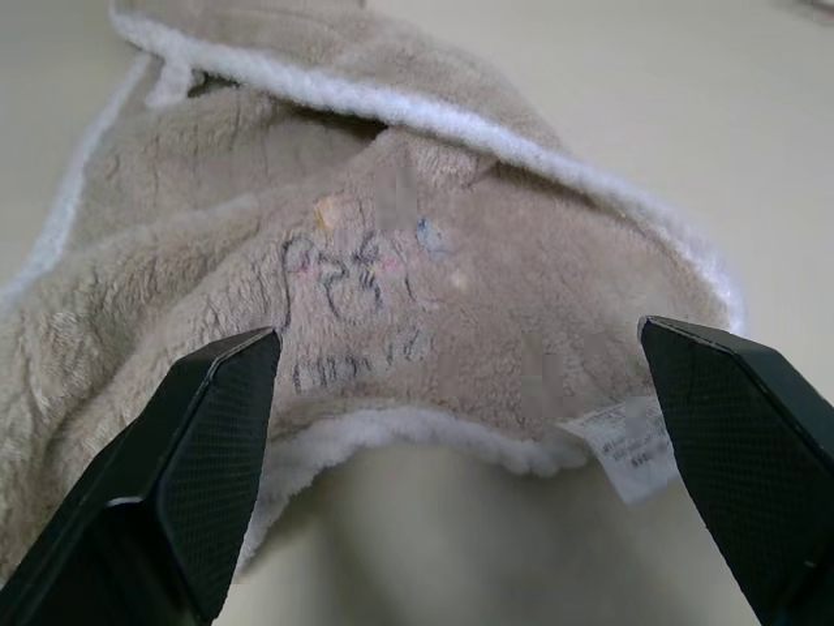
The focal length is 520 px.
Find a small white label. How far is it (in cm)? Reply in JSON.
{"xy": [630, 445], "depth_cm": 11.5}
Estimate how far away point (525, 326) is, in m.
0.14
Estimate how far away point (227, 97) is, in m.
0.19
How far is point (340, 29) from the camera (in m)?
0.18
